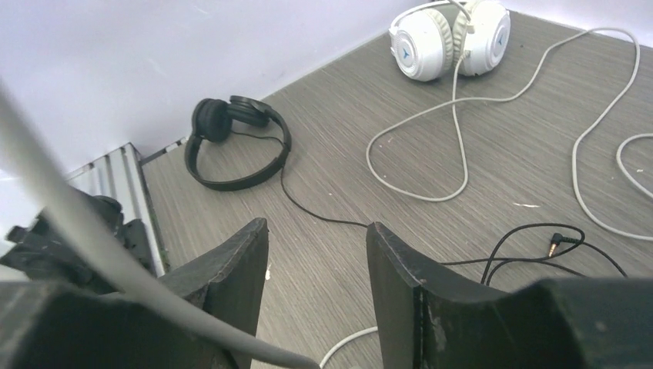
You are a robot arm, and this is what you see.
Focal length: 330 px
Question: Suppose the black headset near <216, 113> is dragged straight away from the white headset near <440, 34>. Which way does it move in the camera's view, left or right?
Answer: Left

Question: If the white headset near <440, 34> were nudged slightly to the right in the image, would the gap between it and the black headset near <216, 113> in the photo shrink?
Answer: No

